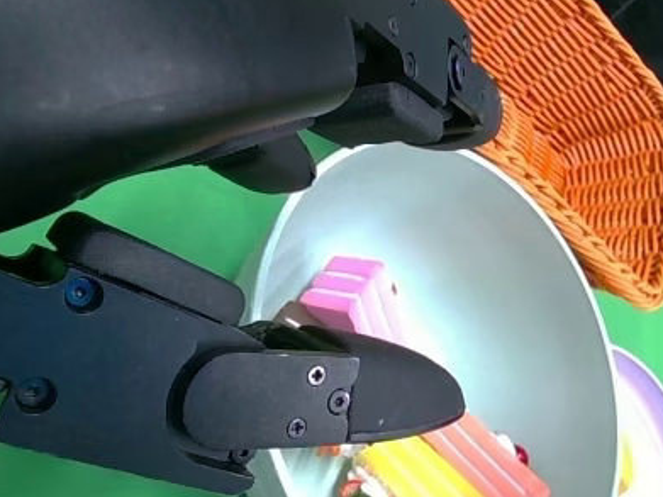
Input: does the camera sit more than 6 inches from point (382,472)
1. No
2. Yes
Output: 2.
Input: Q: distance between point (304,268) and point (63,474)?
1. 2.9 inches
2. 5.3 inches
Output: 2.
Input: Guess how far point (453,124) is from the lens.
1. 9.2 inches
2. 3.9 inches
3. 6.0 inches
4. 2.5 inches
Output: 3.
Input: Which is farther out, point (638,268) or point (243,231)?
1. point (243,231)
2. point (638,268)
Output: 2.
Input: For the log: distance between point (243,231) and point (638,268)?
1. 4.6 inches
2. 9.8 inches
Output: 2.
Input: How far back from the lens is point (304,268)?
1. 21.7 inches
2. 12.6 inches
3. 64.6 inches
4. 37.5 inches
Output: 2.
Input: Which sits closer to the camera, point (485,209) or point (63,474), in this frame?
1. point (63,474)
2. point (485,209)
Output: 1.
